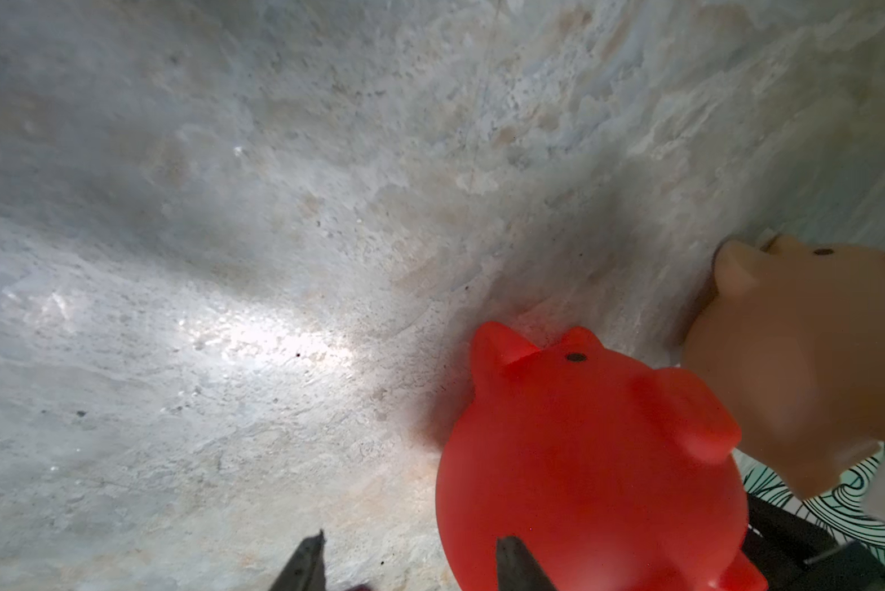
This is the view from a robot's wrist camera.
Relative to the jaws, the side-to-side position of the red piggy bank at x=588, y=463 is 5.5 centimetres right.
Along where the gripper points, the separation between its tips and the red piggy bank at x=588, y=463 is 2.4 centimetres.
